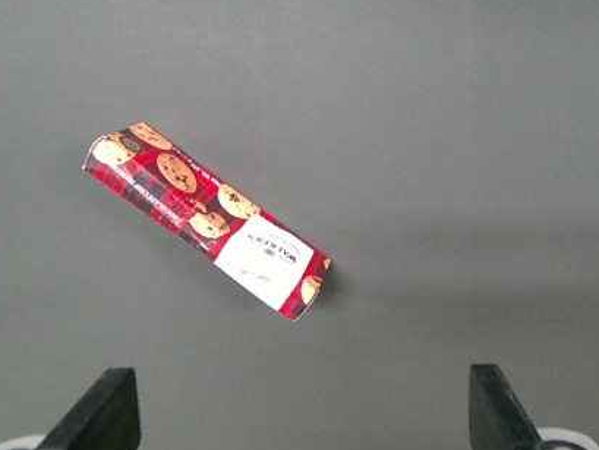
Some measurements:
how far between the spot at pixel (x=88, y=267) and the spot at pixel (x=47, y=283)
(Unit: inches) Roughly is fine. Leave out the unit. 2
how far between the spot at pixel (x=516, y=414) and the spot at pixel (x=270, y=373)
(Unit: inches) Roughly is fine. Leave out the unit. 20
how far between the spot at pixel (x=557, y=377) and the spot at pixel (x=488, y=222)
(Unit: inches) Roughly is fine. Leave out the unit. 7
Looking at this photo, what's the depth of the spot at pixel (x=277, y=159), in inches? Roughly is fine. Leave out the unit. 22
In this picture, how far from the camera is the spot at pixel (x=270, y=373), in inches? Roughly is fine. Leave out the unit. 24
